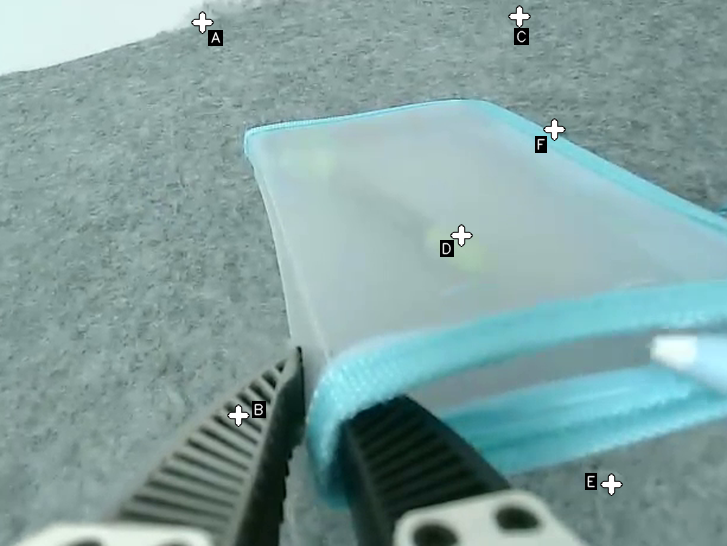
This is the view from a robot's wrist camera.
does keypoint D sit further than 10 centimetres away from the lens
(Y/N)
Y

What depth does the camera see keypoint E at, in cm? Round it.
approximately 17 centimetres

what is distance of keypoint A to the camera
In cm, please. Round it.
approximately 39 centimetres

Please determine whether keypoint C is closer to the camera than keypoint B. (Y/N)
N

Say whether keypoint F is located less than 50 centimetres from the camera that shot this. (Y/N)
Y

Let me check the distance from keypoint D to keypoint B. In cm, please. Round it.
approximately 14 centimetres

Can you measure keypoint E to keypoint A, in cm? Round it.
approximately 39 centimetres

